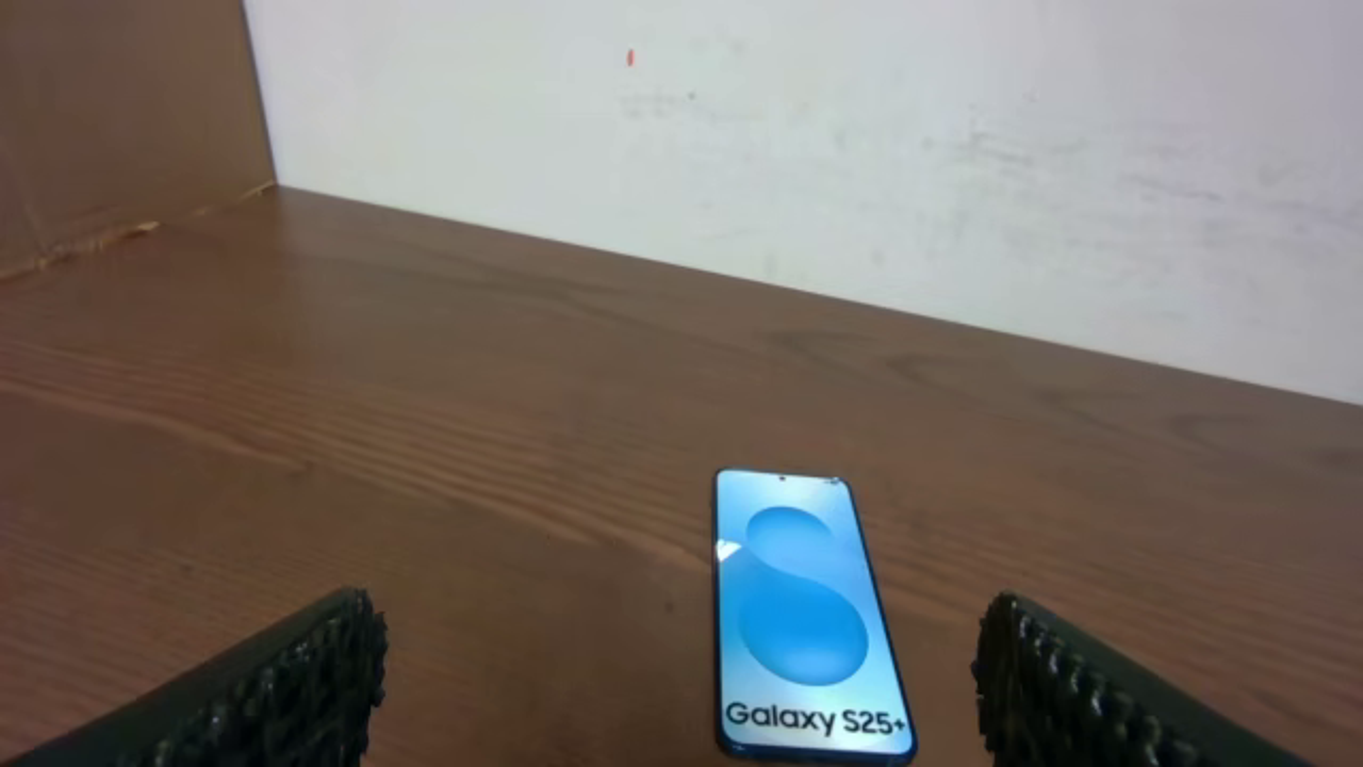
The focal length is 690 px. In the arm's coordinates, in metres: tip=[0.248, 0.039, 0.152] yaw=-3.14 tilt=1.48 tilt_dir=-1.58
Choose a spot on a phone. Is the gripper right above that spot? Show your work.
Phone: pixel (812, 704)
Spot straight below the gripper: below the image
Error right in the image ≈ 0.069 m
Error up in the image ≈ 0.097 m
Image right, in the arm's axes = (cos(yaw), sin(yaw)) = (cos(-3.14), sin(-3.14)) = (-1.000, -0.002)
Image up, in the arm's axes = (-sin(yaw), cos(yaw)) = (0.002, -1.000)
Move = error right × image right + error up × image up = 0.069 × (-1.000, -0.002) + 0.097 × (0.002, -1.000) = (-0.069, -0.097) m
New position = tip + move = (0.248, 0.039) + (-0.069, -0.097) = (0.179, -0.058) m
Length of the move = √((-0.069)² + (-0.097)²) = 0.119 m
Lined up (within 0.02 m)? 0.119 ≥ 0.02, so no
